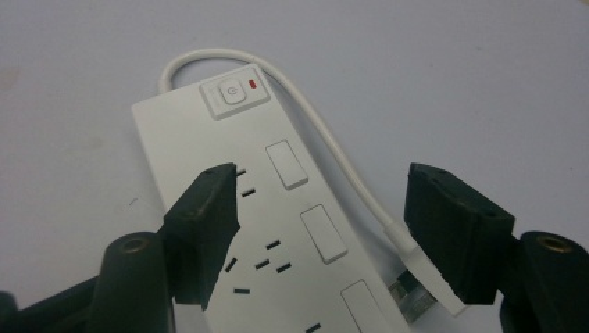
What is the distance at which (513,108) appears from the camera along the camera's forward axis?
0.236 m

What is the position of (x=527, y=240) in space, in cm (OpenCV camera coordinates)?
(5.2, 1.7, 6.7)

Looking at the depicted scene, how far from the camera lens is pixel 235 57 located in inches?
8.99

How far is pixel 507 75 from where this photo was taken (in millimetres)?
249

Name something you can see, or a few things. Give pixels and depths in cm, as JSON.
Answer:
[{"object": "white power strip", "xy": [181, 139], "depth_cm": 17.6}]

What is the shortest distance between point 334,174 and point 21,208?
190 mm

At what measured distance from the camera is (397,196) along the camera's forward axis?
19.9 centimetres

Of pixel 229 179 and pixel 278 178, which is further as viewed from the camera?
pixel 278 178

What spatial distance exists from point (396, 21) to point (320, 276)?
229 millimetres

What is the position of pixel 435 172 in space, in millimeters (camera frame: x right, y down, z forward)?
(43, 2, 92)

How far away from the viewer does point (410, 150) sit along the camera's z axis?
0.702 feet

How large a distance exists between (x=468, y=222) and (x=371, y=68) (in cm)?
19.3

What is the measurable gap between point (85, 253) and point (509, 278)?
197mm

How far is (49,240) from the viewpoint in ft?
0.561

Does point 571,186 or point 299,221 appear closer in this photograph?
point 299,221

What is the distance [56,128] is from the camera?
0.199m

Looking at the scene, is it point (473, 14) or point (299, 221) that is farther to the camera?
point (473, 14)

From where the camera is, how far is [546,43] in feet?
0.876
